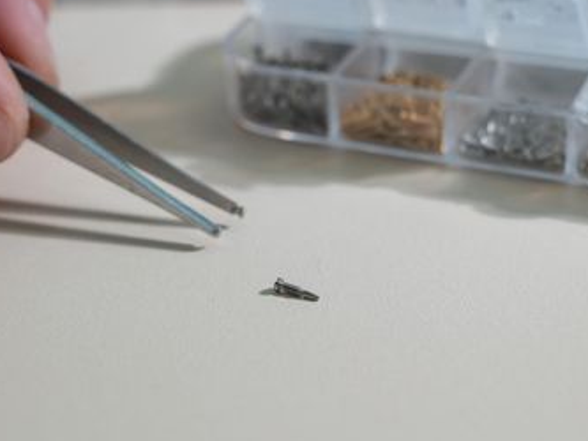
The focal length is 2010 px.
[INFO] distance the metal tweezers @ <112, 152> to the tweezers arm @ <120, 142> (millimeters): 2
[INFO] the metal tweezers depth value (millimeters): 333
